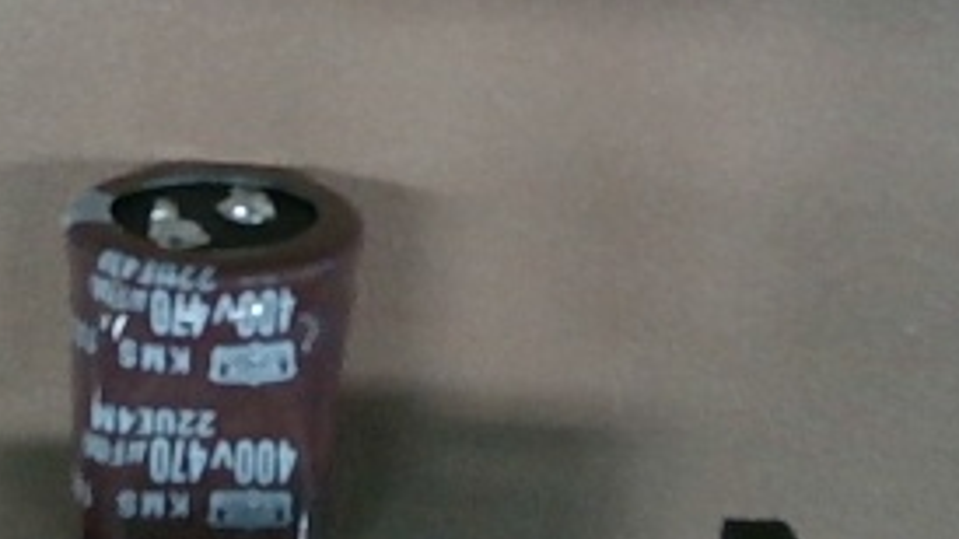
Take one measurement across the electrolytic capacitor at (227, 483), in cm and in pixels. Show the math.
True size ≈ 2.5 cm
Opposite edges: (75, 483), (327, 483)
Apparent size = 327 − 75 = 252 px
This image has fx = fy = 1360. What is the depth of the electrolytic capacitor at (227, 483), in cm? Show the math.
Depth = focal length × true size ÷ apparent size = 1360 × 2.5 ÷ 252 = 13.5 cm
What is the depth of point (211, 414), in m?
0.130
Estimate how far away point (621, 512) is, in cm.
16.5
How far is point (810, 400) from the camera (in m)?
0.161
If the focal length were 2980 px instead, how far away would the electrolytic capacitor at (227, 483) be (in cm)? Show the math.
Depth = focal length × true size ÷ apparent size = 2980 × 2.5 ÷ 252 = 29.6 cm
